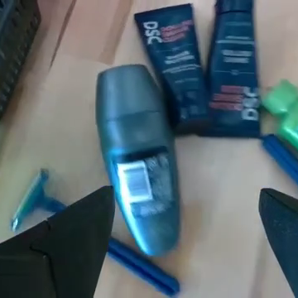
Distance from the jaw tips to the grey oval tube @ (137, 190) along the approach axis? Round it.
4 cm
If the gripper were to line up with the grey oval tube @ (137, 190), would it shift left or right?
Left
